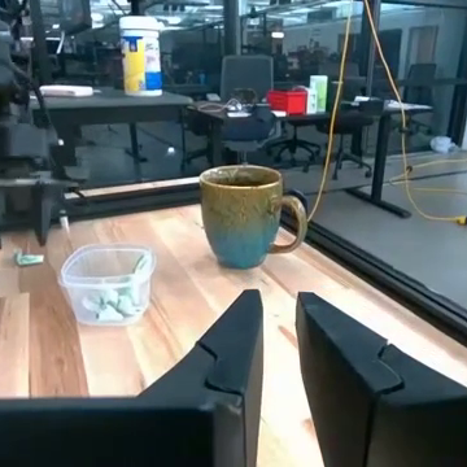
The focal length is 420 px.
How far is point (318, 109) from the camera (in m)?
2.770
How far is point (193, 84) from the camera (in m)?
3.600
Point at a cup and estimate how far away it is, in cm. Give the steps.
Position in the image: (240, 223)
Endpoints: (202, 219), (306, 211)
Apparent size = √((306 - 202)² + (219 - 211)²) = 104 px
Real size ≈ 12.5 cm
Depth = focal length × real size / apparent size = 420 × 12.5 / 104 = 50.5 cm
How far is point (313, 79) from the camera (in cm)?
272.3
